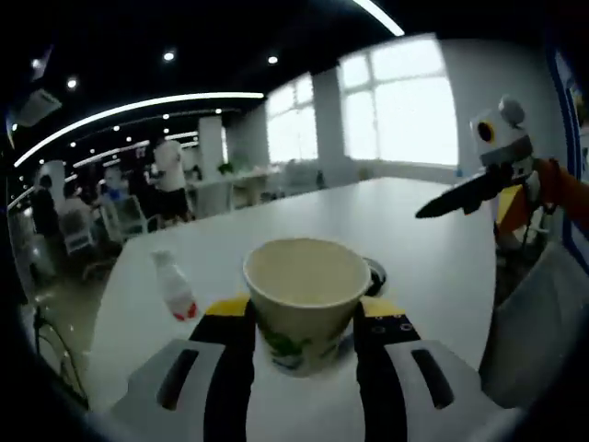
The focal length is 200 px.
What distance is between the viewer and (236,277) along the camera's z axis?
0.442m

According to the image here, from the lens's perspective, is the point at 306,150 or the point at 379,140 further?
the point at 306,150

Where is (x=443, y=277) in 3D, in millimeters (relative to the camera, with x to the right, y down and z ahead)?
(327, 143, 351)

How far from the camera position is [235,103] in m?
4.808

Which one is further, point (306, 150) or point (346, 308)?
point (306, 150)

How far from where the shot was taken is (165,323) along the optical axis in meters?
0.270

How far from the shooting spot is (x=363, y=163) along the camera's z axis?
2.706m

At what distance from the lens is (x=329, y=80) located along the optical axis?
2.672 metres

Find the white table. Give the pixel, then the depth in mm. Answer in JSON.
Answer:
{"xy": [414, 249], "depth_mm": 496}

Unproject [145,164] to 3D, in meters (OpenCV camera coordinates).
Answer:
(-2.343, -0.773, 2.159)

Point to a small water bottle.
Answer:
(175, 285)

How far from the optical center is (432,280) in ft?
1.156

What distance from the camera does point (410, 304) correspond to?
0.989 feet

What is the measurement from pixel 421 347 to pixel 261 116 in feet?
17.508

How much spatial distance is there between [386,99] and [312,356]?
2.822 metres

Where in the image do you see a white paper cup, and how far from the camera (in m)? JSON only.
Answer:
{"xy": [306, 276], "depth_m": 0.117}

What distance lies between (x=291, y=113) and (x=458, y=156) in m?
3.242

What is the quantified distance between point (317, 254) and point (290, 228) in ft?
2.015

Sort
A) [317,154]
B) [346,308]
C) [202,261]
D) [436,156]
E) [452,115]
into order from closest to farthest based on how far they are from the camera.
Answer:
1. [346,308]
2. [202,261]
3. [452,115]
4. [436,156]
5. [317,154]

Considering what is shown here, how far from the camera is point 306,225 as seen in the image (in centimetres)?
76.4
